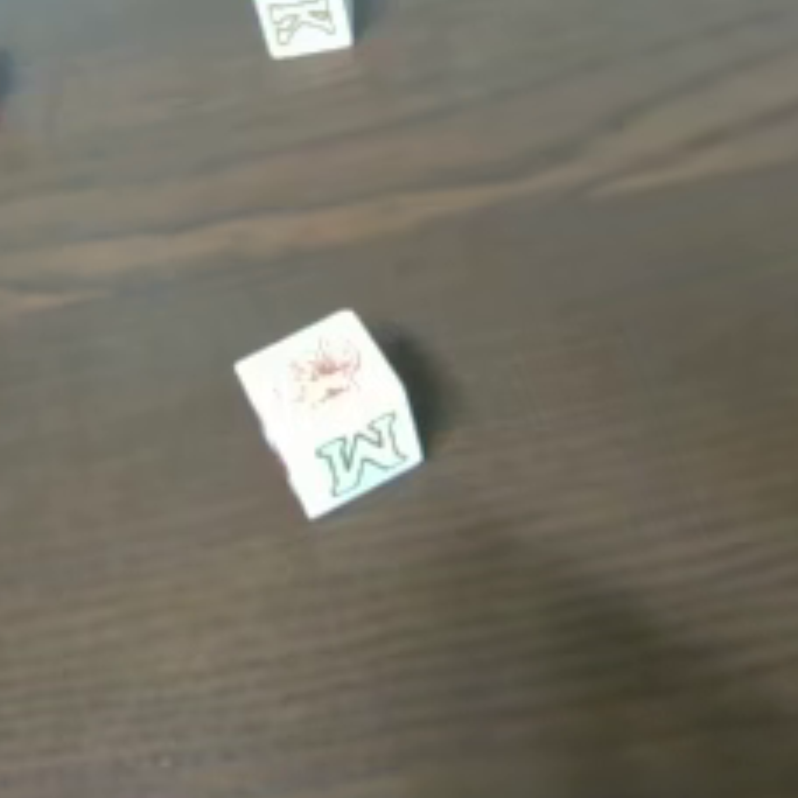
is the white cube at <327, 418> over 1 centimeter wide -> Yes
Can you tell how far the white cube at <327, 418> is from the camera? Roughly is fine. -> Approx. 25 centimeters
